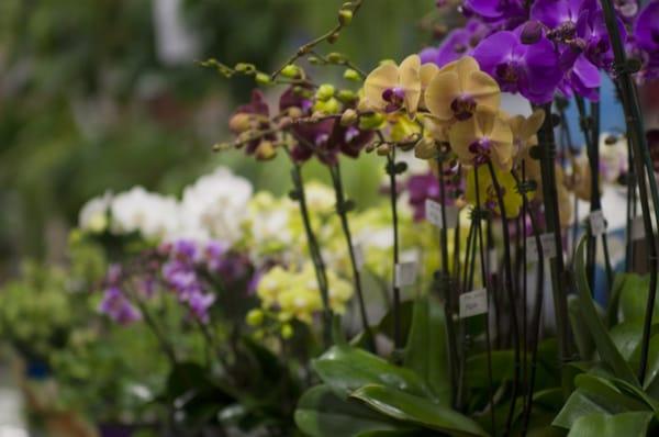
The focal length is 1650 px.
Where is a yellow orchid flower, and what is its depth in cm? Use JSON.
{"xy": [460, 91], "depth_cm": 166.3}
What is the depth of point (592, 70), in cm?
173.7
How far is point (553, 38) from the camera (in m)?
1.672
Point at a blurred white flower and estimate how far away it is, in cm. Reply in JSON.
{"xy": [215, 206], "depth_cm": 253.4}
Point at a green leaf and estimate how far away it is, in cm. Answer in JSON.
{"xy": [598, 323], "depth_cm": 168.7}
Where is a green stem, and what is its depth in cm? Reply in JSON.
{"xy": [556, 231], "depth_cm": 180.1}
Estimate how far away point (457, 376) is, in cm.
192.9
